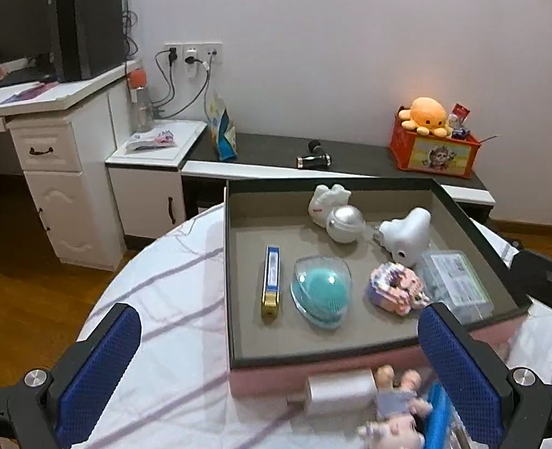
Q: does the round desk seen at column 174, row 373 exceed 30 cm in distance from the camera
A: No
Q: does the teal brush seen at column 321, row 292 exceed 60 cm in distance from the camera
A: No
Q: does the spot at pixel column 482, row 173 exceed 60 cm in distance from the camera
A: Yes
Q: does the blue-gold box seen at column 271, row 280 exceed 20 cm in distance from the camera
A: Yes
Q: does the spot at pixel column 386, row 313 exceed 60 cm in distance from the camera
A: No
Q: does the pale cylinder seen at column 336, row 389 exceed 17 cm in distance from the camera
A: Yes
